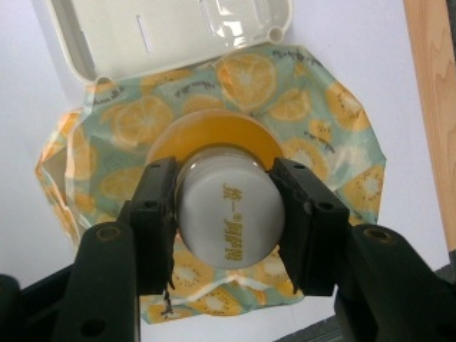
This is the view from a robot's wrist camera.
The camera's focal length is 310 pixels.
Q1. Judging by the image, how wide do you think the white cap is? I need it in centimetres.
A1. 3.0

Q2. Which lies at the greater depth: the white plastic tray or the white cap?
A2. white plastic tray

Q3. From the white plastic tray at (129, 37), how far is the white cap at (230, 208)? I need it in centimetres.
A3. 25.8

